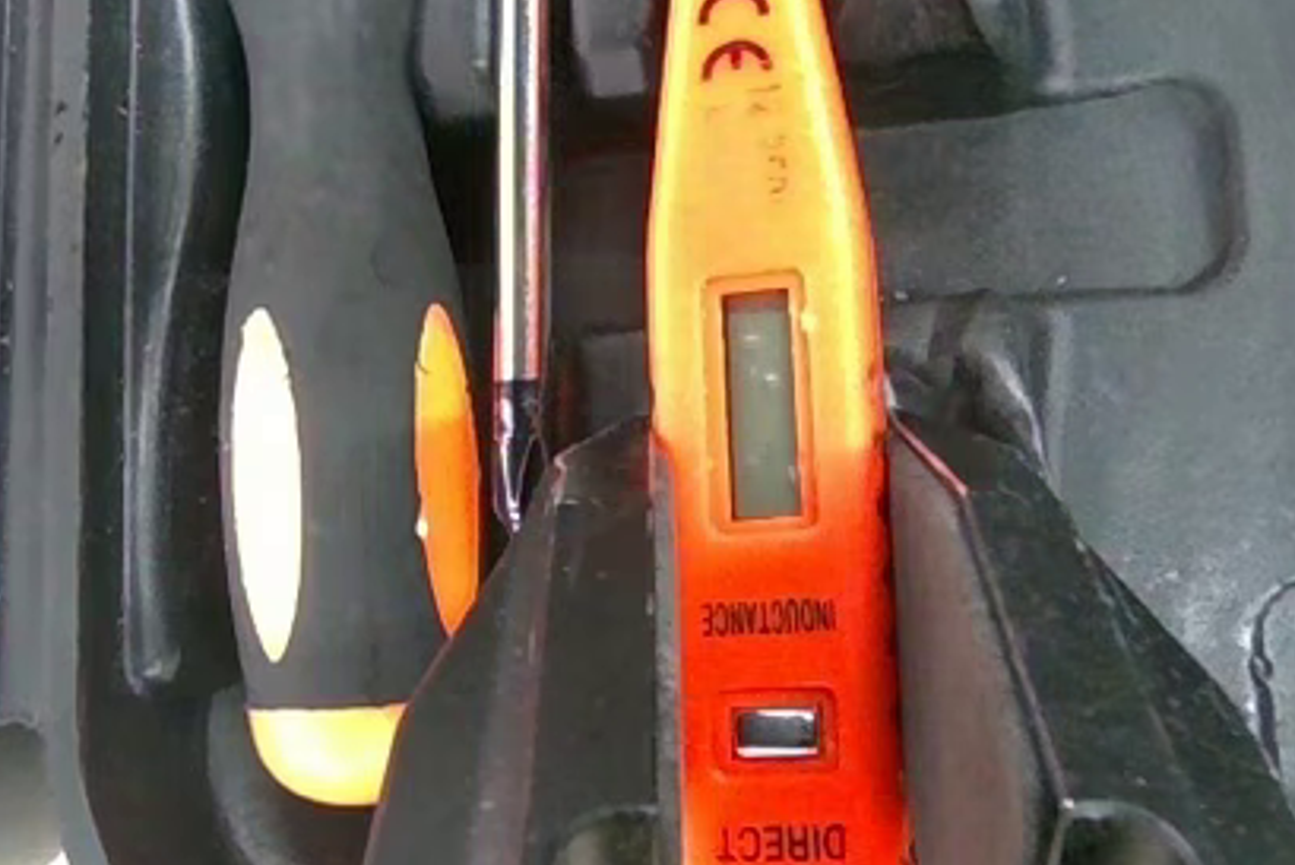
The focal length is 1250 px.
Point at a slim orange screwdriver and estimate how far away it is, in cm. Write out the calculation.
Position in the image: (764, 327)
Edges: (649, 350), (877, 339)
Apparent size = √((877 - 649)² + (350 - 339)²) = 228 px
Actual size ≈ 1.7 cm
Distance = focal length · actual size / apparent size = 1250 · 1.7 / 228 = 9.3 cm
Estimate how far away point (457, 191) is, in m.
0.123
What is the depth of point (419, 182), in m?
0.117
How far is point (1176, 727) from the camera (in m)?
0.065
